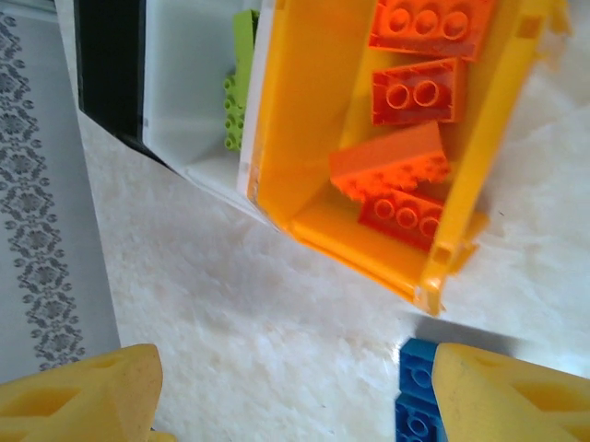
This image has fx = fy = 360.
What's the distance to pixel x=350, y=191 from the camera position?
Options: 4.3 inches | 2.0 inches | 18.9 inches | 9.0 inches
9.0 inches
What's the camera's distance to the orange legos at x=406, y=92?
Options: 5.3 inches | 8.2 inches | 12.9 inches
8.2 inches
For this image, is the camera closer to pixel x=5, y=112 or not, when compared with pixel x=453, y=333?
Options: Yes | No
No
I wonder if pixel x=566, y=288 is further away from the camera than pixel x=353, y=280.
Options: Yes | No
No
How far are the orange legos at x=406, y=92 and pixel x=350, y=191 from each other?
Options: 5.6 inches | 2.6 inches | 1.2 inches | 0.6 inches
2.6 inches
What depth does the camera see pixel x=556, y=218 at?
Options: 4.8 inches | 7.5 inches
7.5 inches
